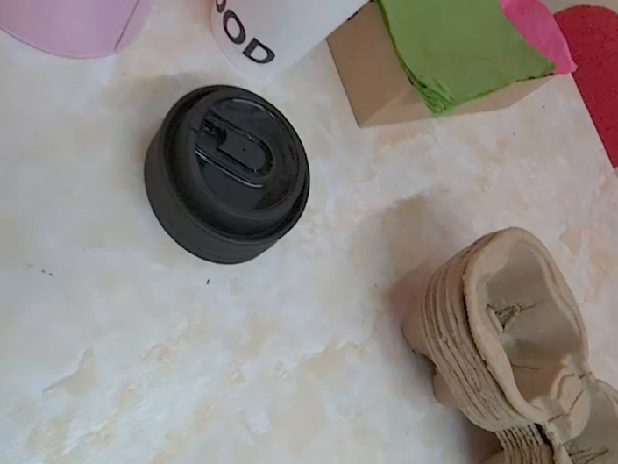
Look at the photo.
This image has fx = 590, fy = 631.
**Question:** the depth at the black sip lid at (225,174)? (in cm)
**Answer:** 31.4cm

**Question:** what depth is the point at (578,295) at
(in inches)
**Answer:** 21.1in

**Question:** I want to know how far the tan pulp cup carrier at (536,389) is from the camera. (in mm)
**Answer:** 357mm

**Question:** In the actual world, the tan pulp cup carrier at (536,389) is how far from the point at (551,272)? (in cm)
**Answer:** 7.6cm

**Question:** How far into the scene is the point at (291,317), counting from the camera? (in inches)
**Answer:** 14.0in

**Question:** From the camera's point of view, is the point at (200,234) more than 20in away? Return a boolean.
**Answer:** False

